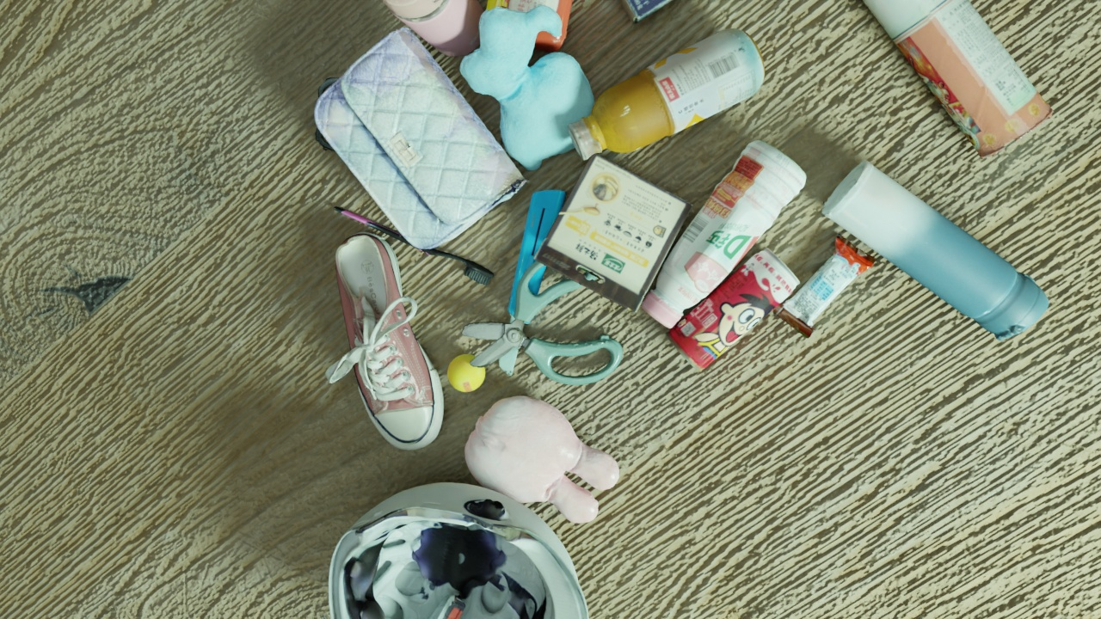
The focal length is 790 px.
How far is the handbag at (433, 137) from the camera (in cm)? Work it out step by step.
Edge pixels: (354, 62), (475, 223)
Actual span parallel to the image plane ≈ 20.2 cm
Apparent span = √((475 − 354)² + (223 − 62)²) = 201 px
Distance = focal length × actual span ÷ apparent span = 790 × 20.2 ÷ 201 = 79.4 cm
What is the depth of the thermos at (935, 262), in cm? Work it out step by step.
Edge pixels: (839, 184), (1035, 323)
Actual span parallel to the image plane ≈ 23.1 cm
Apparent span = √((1035 − 839)² + (323 − 184)²) = 240 px
Distance = focal length × actual span ÷ apparent span = 790 × 23.1 ÷ 240 = 76.0 cm
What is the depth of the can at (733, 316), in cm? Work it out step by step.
Edge pixels: (684, 353), (785, 264)
Actual span parallel to the image plane ≈ 13.5 cm
Apparent span = √((785 − 684)² + (353 − 264)²) = 135 px
Distance = focal length × actual span ÷ apparent span = 790 × 13.5 ÷ 135 = 79.0 cm
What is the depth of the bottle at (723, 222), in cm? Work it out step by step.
Edge pixels: (784, 154), (657, 322)
Actual span parallel to the image plane ≈ 20.7 cm
Apparent span = √((784 − 657)² + (322 − 154)²) = 211 px
Distance = focal length × actual span ÷ apparent span = 790 × 20.7 ÷ 211 = 77.5 cm
